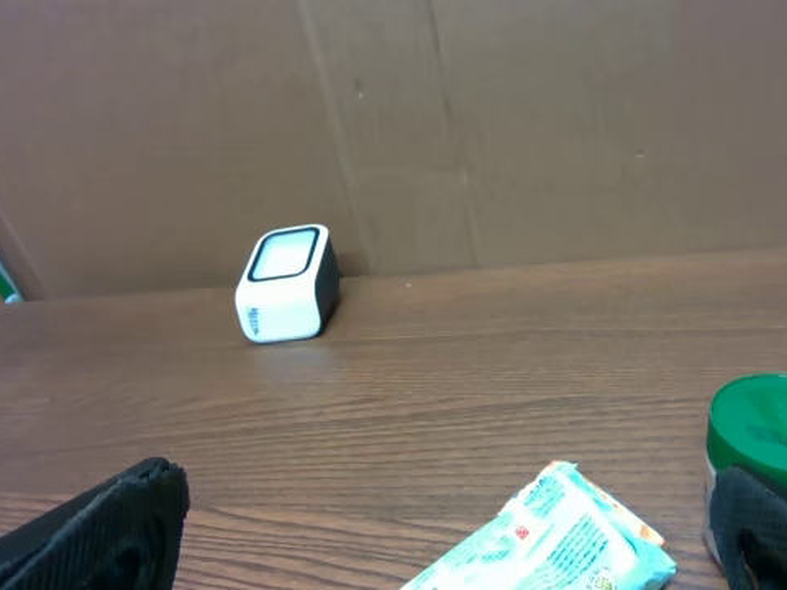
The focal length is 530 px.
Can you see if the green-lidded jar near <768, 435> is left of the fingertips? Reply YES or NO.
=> NO
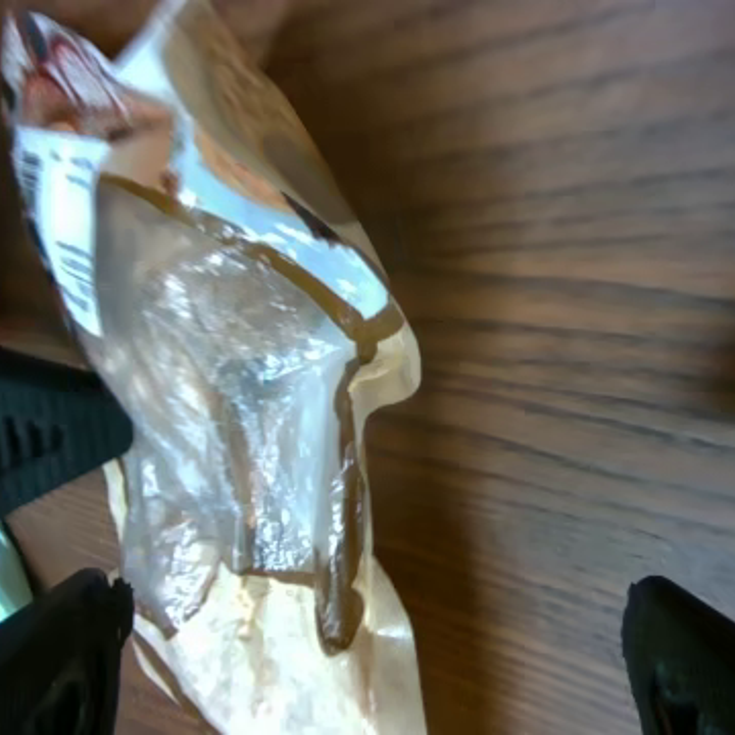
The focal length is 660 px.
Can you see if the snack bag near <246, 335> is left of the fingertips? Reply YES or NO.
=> YES
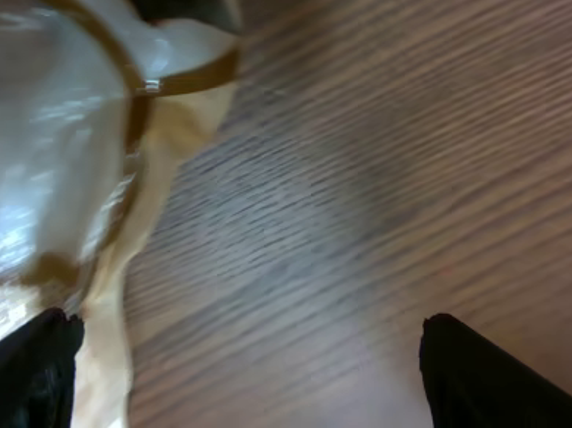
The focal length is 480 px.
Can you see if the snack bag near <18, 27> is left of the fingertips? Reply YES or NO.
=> YES
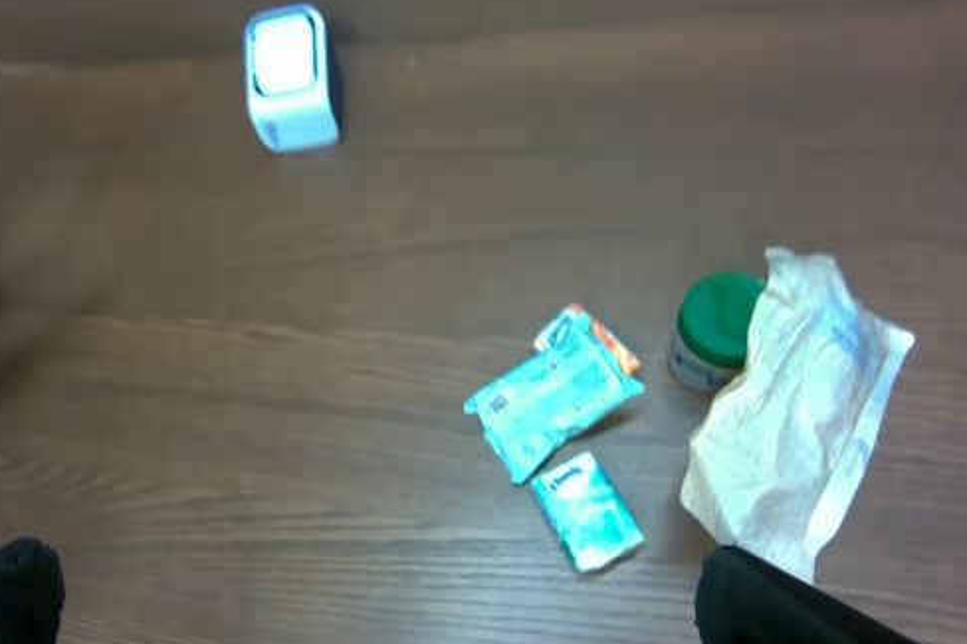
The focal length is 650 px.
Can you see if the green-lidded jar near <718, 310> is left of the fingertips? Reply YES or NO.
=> NO
